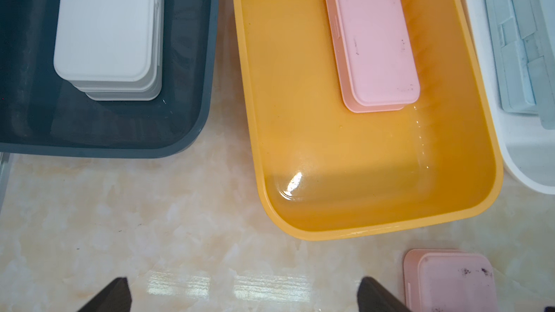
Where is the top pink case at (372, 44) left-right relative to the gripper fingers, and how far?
right 15 centimetres
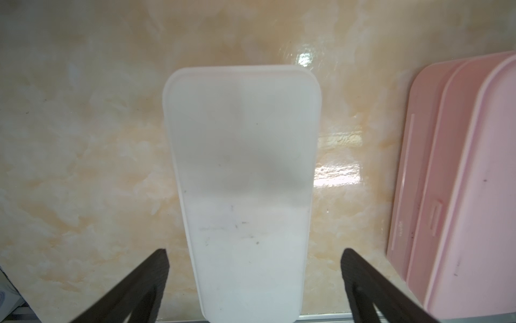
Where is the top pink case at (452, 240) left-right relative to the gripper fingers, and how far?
right 14 centimetres
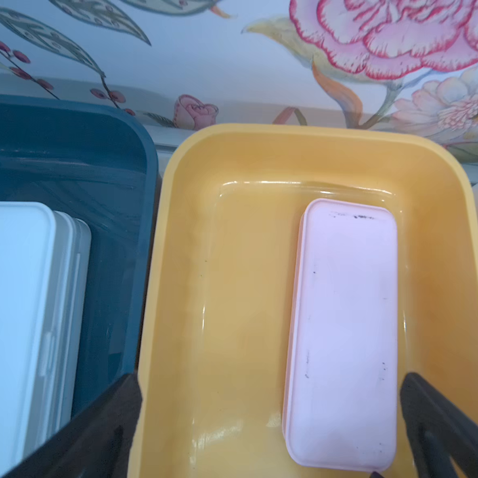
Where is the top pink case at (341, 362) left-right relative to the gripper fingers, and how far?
right 6 centimetres
